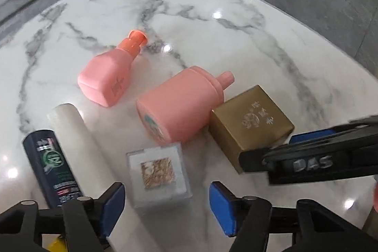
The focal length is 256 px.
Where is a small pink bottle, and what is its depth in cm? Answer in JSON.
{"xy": [107, 76], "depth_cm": 25.2}
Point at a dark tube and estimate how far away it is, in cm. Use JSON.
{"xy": [52, 168], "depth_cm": 21.5}
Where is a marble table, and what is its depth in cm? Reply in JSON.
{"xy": [200, 0], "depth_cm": 37.1}
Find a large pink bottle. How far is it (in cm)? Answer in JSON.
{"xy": [183, 106], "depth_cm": 21.6}
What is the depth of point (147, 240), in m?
0.168
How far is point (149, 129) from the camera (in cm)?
24.6
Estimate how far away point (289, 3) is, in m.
0.991
